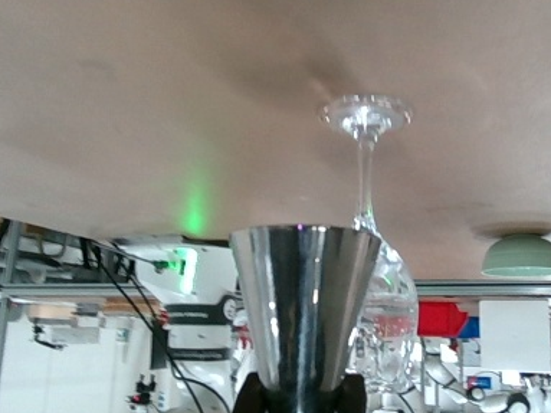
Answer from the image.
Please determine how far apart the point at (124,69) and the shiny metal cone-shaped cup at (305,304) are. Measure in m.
0.276
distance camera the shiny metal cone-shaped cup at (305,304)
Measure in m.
0.133
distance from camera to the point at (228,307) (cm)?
102.2
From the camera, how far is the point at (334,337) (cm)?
13.6
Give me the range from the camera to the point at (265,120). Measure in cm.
43.6
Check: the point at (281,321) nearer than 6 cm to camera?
no
